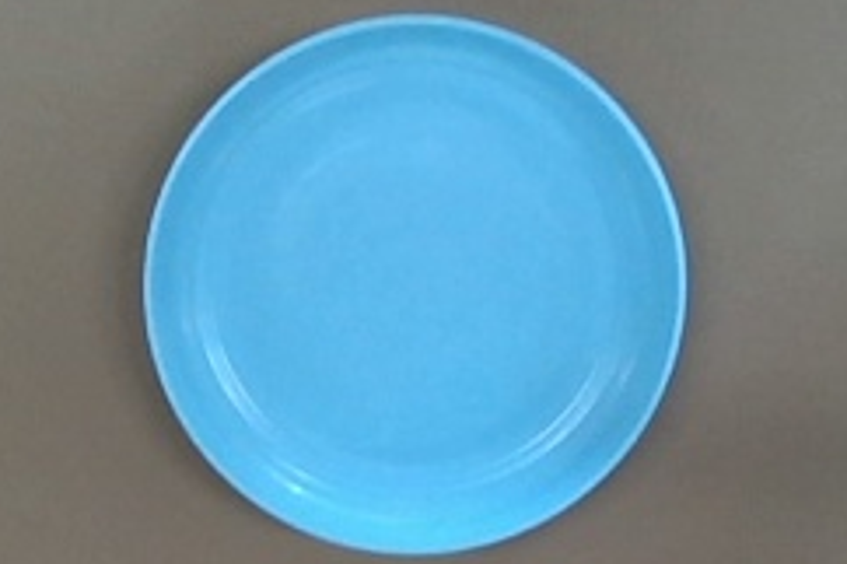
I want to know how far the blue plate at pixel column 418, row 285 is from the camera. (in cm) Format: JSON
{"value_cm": 51.4}

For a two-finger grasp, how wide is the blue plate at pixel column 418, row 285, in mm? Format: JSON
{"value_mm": 200}

